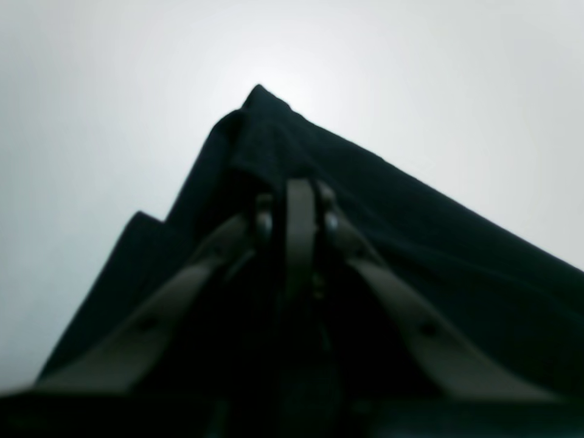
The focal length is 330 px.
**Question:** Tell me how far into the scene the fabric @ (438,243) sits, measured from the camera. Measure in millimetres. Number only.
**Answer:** 165

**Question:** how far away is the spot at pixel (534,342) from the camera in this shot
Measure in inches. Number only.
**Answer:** 6.8

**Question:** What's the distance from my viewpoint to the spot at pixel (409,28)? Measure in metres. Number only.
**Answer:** 0.185

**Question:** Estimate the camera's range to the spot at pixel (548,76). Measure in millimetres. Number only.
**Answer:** 213

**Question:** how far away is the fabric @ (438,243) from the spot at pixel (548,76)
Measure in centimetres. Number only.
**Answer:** 14.6

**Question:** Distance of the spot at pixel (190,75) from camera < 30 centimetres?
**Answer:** Yes.

